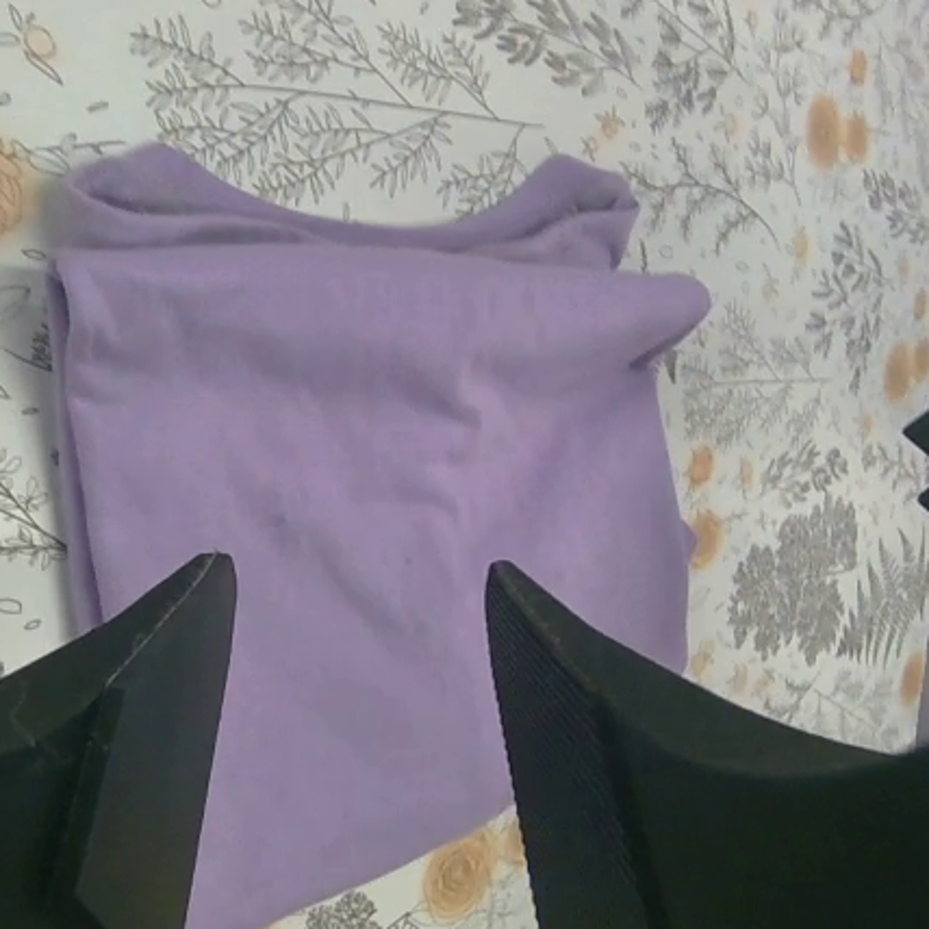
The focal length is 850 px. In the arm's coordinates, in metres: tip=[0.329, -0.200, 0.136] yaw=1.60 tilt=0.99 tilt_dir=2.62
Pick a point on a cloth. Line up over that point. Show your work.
Cloth: pixel (317, 400)
Where the gripper would land: (105, 509)
Gap right in the image ≈ 0.059 m
Gap up in the image ≈ 0.030 m
Image right, in the arm's axes = (cos(yaw), sin(yaw)) = (cos(1.60), sin(1.60)) = (-0.029, 1.000)
Image up, in the arm's axes = (-sin(yaw), cos(yaw)) = (-1.000, -0.029)
Move = gap right × image right + gap up × image up = 0.059 × (-0.029, 1.000) + 0.030 × (-1.000, -0.029) = (-0.032, 0.058) m
New position = tip + move = (0.329, -0.200) + (-0.032, 0.058) = (0.297, -0.142) m
Distance to move = √((-0.032)² + 0.058²) = 0.066 m
Lined up before moving (within 0.02 m)? 0.066 ≥ 0.02, so no
